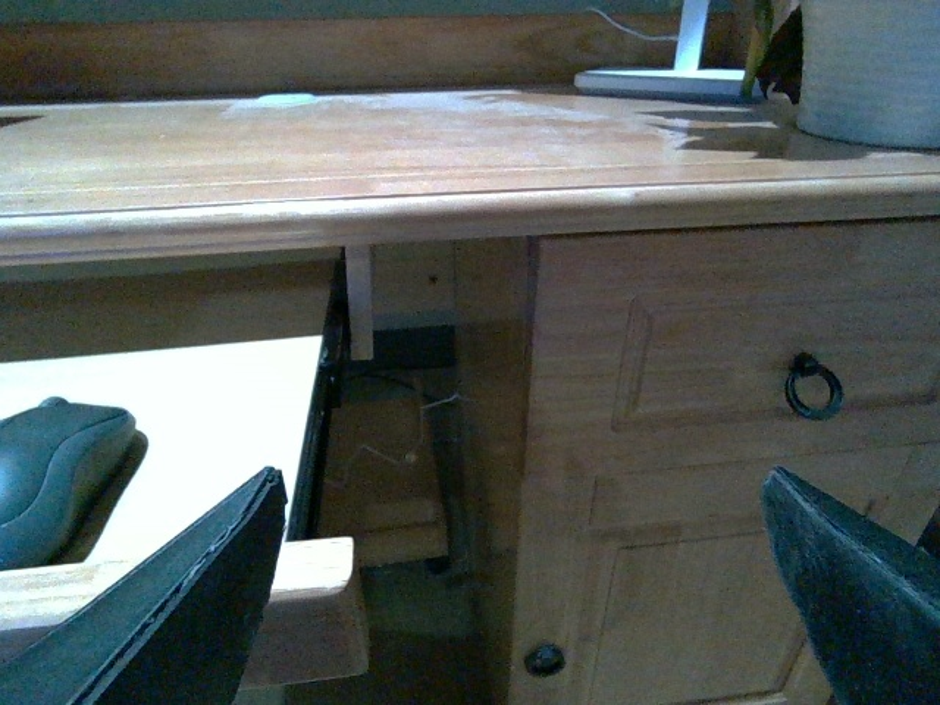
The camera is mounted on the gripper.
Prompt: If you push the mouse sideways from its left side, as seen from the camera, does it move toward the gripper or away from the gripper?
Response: Toward the gripper

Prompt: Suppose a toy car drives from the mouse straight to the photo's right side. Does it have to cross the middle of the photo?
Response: Yes

